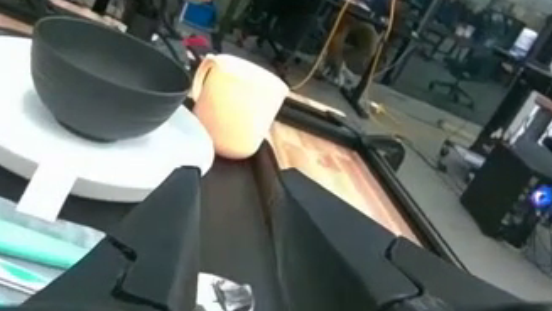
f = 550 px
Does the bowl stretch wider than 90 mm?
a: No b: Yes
b
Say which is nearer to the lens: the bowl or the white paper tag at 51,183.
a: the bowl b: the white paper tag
b
